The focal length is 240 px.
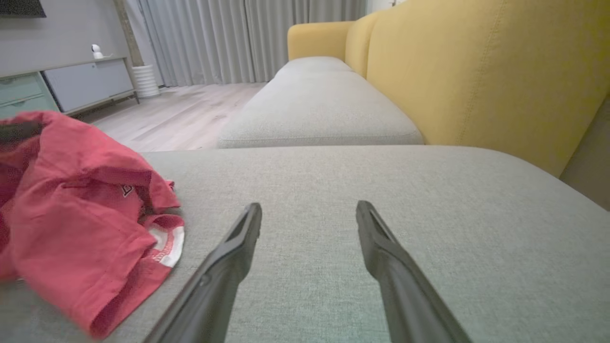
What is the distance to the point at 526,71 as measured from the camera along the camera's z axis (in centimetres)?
42.3

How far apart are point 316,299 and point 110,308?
0.151 meters

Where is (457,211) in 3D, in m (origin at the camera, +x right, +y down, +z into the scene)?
(0.161, 0.022, 0.246)

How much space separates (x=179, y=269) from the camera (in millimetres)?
194

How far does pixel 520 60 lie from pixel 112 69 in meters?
3.130

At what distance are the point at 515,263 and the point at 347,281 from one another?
0.145m

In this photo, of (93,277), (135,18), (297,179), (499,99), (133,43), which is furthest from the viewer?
(135,18)

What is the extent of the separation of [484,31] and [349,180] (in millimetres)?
422

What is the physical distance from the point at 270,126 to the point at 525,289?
0.562 meters

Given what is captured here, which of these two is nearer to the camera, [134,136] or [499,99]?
[499,99]

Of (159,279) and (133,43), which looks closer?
(159,279)

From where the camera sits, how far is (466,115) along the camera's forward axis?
0.498 m

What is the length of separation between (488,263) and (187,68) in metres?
4.287

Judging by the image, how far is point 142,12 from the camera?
122.58 inches

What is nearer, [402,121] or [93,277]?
[93,277]

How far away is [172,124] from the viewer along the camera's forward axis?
1.907 metres

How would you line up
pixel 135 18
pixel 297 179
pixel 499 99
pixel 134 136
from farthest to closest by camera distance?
pixel 135 18, pixel 134 136, pixel 499 99, pixel 297 179

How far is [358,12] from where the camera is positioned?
3.059 metres

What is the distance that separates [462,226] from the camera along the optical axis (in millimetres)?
227

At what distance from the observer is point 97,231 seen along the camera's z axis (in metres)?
0.179

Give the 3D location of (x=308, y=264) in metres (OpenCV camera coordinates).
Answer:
(0.003, 0.061, 0.195)

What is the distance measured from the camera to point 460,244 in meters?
0.209

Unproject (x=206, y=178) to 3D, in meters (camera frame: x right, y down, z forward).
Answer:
(-0.133, -0.017, 0.316)
